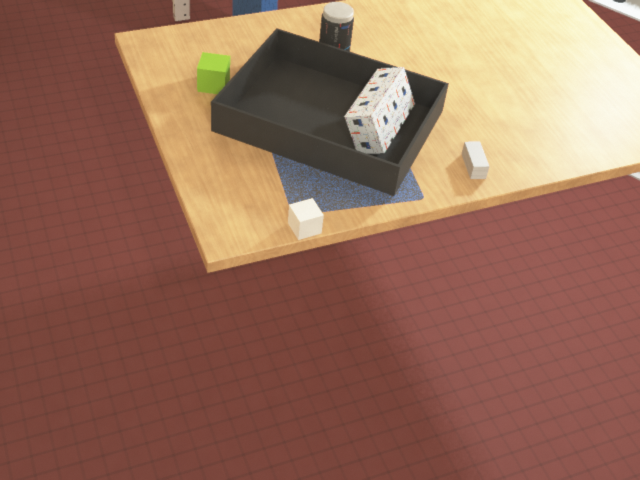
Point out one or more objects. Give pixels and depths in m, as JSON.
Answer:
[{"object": "jar", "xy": [337, 25], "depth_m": 1.915}, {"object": "block", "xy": [475, 160], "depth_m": 1.769}]

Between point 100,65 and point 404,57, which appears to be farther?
point 100,65

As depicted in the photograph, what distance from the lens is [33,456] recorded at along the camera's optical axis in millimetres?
2238

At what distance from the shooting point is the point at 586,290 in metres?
2.778

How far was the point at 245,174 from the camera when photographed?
1737 millimetres

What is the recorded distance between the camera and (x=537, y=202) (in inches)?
119.67

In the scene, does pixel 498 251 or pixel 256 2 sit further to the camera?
pixel 256 2

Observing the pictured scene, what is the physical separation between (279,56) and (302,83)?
102 mm

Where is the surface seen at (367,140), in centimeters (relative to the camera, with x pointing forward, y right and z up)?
(176.5, 9.4, 19.6)

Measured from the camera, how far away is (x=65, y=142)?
120.34 inches

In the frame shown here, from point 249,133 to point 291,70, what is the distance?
27.0 cm

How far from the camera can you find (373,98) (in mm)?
1770

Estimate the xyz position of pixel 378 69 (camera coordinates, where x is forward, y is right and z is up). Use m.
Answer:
(1.865, 0.122, 0.356)

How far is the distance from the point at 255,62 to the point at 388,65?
11.11 inches

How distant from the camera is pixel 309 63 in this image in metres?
1.978

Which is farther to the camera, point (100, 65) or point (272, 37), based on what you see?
point (100, 65)

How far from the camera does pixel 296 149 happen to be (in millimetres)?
1752

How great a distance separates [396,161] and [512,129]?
28.8 centimetres
